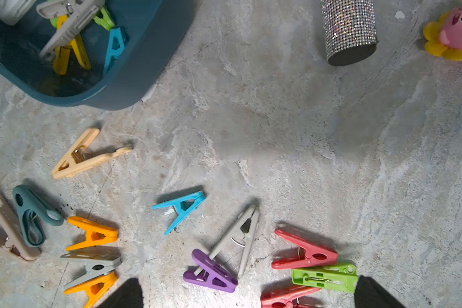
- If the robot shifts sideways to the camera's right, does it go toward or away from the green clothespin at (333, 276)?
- toward
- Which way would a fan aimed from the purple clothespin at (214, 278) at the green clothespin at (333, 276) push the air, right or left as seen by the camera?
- right
